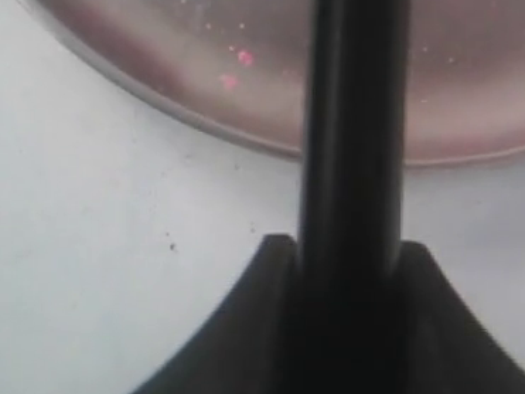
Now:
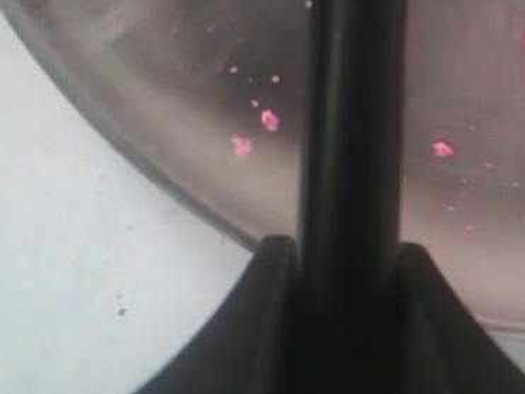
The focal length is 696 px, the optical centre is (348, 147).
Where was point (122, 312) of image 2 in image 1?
[172, 247]
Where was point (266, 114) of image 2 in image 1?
[242, 54]
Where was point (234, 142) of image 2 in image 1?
[222, 79]
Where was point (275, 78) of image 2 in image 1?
[241, 25]
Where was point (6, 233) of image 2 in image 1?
[68, 204]
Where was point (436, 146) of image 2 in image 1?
hidden
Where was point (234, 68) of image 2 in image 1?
[208, 25]
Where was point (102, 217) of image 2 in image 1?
[139, 172]
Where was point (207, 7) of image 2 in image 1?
out of view
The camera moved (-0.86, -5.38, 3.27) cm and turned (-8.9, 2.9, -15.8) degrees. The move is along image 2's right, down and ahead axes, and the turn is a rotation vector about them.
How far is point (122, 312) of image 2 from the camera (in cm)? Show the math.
Same point in image 1: (172, 247)
Lens distortion: small
With the camera's turn undone = (172, 247) rotated by (8.9, -2.9, 15.8) degrees = (129, 83)
Disparity in y = 83 − 312 = -229 px
Pixels from centre = 83 − 147 = -64 px
Depth = (focal length × move down − pixels from centre × move ahead) ÷ disparity = (696 × (-5.38) − (-64) × 3.27) ÷ (-229) = (-3744.48 − (-209.28)) ÷ (-229) = -3535.2 ÷ (-229) = 15.4 cm
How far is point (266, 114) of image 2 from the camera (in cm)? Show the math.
Same point in image 1: (242, 54)
Lens distortion: small
With the camera's turn undone = (242, 54) rotated by (8.9, -2.9, 15.8) degrees = (247, -91)
Disparity in y = -91 − 114 = -205 px
Pixels from centre = -91 − 147 = -238 px
Depth = (focal length × move down − pixels from centre × move ahead) ÷ disparity = (696 × (-5.38) − (-238) × 3.27) ÷ (-205) = (-3744.48 − (-778.26)) ÷ (-205) = -2966.22 ÷ (-205) = 14.5 cm
